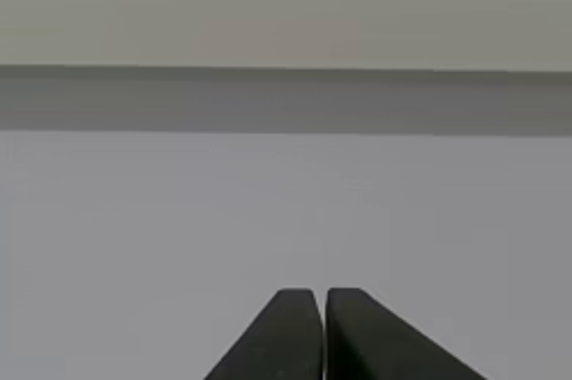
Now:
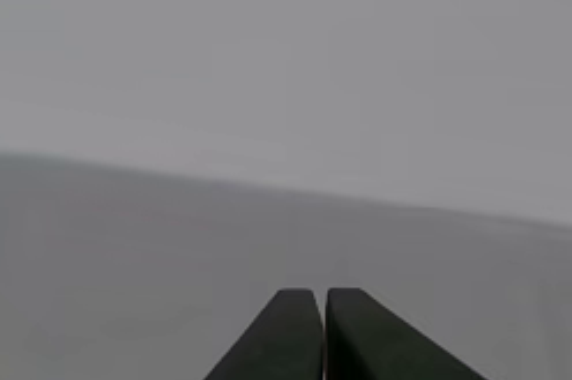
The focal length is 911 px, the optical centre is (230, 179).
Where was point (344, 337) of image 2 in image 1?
on the gripper
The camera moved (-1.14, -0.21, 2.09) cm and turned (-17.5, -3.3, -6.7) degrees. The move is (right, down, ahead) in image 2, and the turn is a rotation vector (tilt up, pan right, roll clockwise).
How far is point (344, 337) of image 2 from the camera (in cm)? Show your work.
Same point in image 1: it moves with the camera, so can't triangulate
Depth ≈ 8.9 cm
